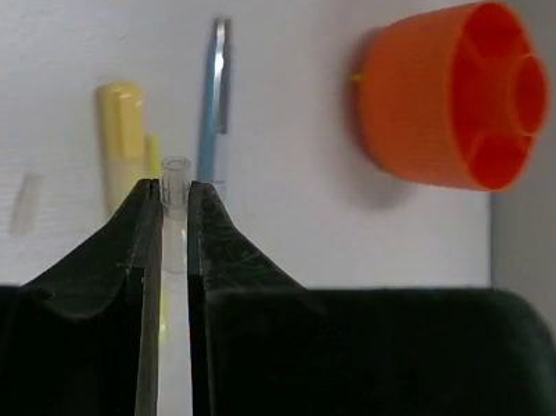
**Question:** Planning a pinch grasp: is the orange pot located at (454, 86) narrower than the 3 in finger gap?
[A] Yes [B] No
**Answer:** B

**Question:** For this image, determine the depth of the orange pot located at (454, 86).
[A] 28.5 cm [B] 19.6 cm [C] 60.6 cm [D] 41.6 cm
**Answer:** D

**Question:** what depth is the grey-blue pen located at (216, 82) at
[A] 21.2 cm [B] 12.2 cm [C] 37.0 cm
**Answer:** C

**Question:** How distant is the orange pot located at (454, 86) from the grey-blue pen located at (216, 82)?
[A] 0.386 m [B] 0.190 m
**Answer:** B

